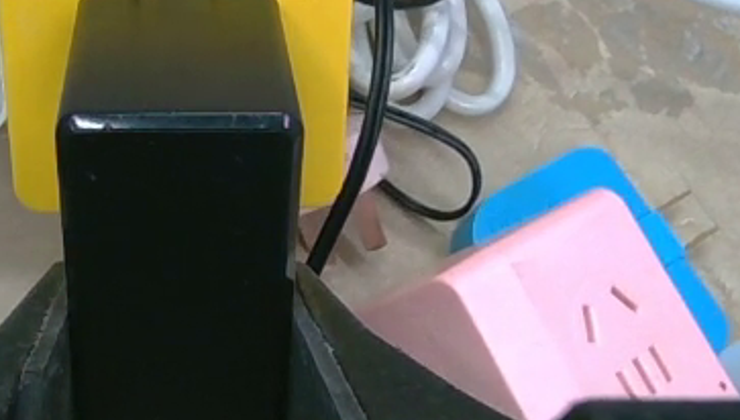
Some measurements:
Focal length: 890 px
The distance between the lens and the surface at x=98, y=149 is 102 millimetres.
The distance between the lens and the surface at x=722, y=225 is 289 millimetres.
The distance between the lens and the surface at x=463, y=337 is 174 millimetres.
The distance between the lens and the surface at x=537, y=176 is 256 millimetres.
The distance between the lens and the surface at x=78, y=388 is 116 millimetres.
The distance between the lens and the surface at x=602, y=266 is 197 millimetres.
